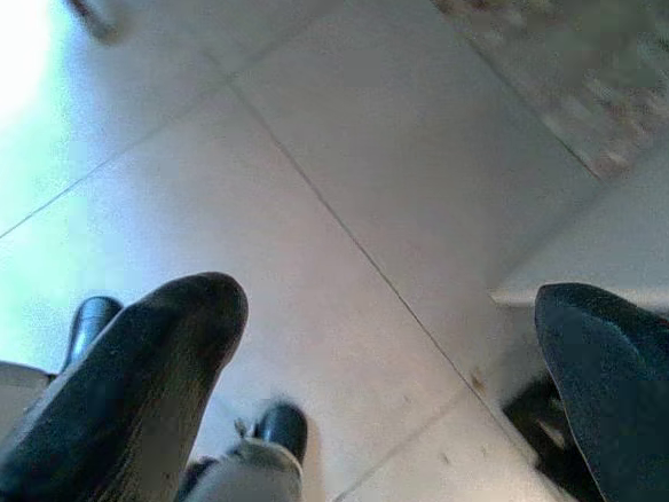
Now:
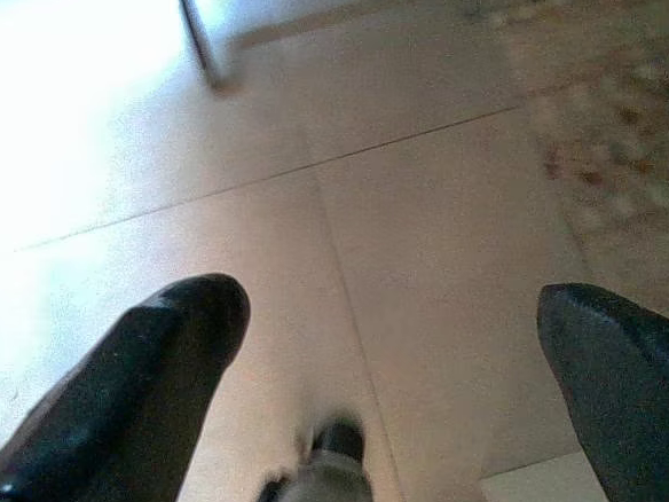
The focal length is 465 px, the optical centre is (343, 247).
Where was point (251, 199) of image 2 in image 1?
[184, 128]
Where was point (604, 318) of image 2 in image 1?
on the gripper
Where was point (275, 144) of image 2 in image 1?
[186, 69]
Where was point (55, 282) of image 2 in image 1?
[15, 281]
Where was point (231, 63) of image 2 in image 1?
[111, 6]
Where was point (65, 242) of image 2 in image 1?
[10, 238]
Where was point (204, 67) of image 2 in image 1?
[85, 15]
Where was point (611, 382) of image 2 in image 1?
on the gripper
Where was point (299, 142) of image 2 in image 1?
[209, 59]
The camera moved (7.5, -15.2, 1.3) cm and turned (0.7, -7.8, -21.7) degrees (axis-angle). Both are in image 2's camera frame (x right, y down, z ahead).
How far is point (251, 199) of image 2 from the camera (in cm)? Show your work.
Match in image 1: (184, 128)
Lens distortion: small
Without the rotation = (184, 128) rotated by (-0.7, 7.8, 21.7) degrees = (303, 100)
Disparity in y = 100 − 199 = -99 px
Pixels from centre = 100 − 247 = -147 px
Depth = (focal length × move down − pixels from centre × move ahead) ÷ disparity = (465 × (-15.2) − (-147) × 1.3) ÷ (-99) = (-7068 − (-191.1)) ÷ (-99) = -6876.9 ÷ (-99) = 69.5 cm
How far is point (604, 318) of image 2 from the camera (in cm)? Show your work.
Match in image 1: it moves with the camera, so can't triangulate
Depth by eye ≈ 7.7 cm
